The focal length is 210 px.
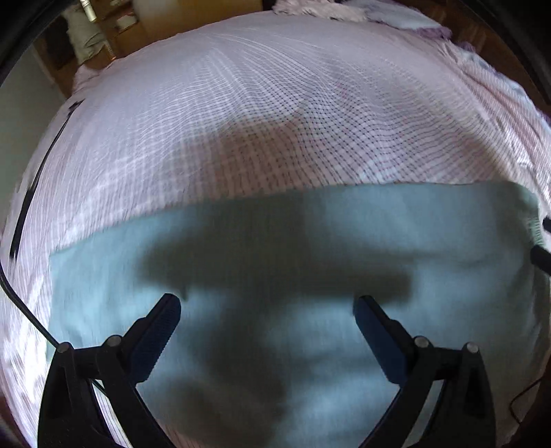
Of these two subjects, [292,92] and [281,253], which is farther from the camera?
[292,92]

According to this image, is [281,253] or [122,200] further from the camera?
[122,200]

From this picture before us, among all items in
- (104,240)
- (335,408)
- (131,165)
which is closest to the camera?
(335,408)

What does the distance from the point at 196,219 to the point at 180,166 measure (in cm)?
6.7

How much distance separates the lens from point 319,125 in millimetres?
191

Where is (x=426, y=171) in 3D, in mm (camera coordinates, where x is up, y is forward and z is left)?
(61, 158, -154)

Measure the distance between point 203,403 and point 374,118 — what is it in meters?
0.31

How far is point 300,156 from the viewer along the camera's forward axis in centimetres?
17.6

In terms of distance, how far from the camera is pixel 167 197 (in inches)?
6.84

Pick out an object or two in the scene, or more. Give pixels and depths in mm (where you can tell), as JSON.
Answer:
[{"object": "black strap", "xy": [22, 215]}, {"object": "pink checked bedsheet", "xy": [262, 103], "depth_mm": 216}]

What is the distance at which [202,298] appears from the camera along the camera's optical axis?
0.445 ft

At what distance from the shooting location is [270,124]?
197 millimetres

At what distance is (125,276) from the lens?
0.15 meters

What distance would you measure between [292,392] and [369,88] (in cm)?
34.6

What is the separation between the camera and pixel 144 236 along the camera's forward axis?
0.16 metres

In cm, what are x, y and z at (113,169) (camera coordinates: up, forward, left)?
(8.0, 20.3, 19.3)

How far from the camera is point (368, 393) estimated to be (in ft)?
0.32

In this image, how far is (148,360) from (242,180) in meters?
0.15
